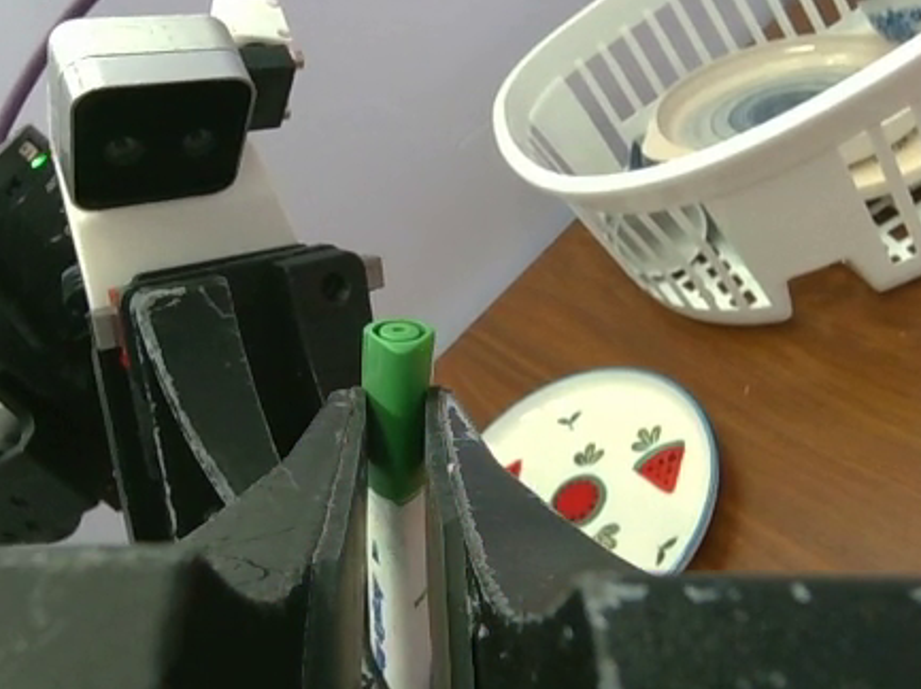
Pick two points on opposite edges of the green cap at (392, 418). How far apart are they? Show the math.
Actual size ≈ 3.1 cm
Opposite edges: (386, 493), (401, 319)
Size in pixels = √((401 - 386)² + (493 - 319)²) = 175 px
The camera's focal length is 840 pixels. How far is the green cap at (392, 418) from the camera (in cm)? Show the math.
Distance = focal length × actual size / size in pixels = 840 × 3.1 / 175 = 14.9 cm
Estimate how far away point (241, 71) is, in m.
0.19
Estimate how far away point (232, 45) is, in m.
0.20
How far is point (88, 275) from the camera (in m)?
0.21
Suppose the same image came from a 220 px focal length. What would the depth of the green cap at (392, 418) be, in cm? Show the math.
Distance = focal length × actual size / size in pixels = 220 × 3.1 / 175 = 3.9 cm
